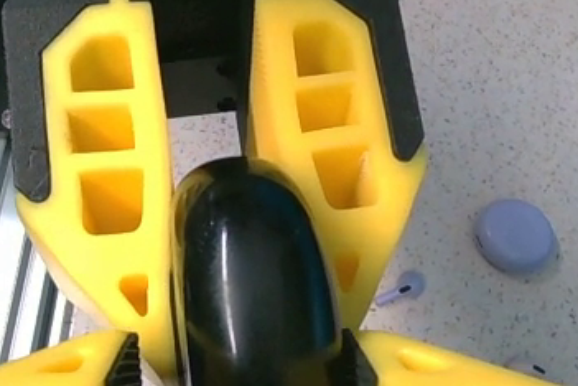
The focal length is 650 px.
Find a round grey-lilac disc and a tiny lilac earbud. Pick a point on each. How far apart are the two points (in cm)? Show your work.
Round grey-lilac disc: pixel (517, 236), depth ≈ 41.4 cm
Tiny lilac earbud: pixel (402, 287), depth ≈ 40.4 cm
Gap across the image ≈ 8.3 cm
Depth gap = 41.4 - 40.4 = 1.0 cm
Straight-line distance = sqrt(gap across the image^2 + depth gap^2) = sqrt(8.3^2 + 1.0^2) = 8.4 cm
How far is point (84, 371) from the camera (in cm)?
7.5
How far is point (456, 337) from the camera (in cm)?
39.6
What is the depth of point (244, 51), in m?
0.141
